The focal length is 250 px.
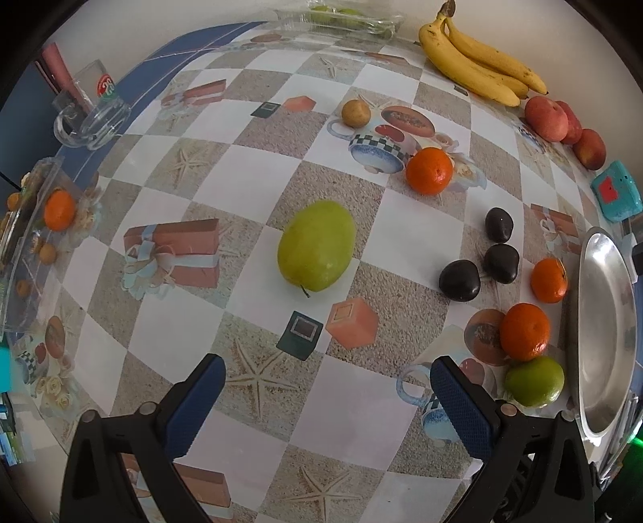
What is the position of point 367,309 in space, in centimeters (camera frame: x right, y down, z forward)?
(2.6, 1.6, 14.8)

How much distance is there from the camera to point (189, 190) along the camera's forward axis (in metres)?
0.165

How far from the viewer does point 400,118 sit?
0.189 m

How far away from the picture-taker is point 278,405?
0.437 feet

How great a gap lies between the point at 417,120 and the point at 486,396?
235 millimetres

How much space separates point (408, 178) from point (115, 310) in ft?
0.800

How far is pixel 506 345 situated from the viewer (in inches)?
5.10

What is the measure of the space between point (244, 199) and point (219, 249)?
4.0cm

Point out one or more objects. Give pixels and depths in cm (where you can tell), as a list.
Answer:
- clear tray (28, 237)
- metal plate (603, 322)
- green oval fruit (317, 246): 12.0 cm
- glass mug (94, 108)

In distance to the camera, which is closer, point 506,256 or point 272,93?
point 506,256

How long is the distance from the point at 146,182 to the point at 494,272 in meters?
0.295

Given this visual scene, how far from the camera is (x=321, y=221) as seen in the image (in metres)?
0.123

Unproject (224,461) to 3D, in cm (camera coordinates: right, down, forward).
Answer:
(-6.6, 11.6, 12.1)

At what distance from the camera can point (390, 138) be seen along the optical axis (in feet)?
0.596

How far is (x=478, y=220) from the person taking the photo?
167 millimetres

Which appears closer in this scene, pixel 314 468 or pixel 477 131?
pixel 314 468

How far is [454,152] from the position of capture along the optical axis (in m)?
0.182

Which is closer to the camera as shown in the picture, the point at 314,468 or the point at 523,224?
the point at 314,468
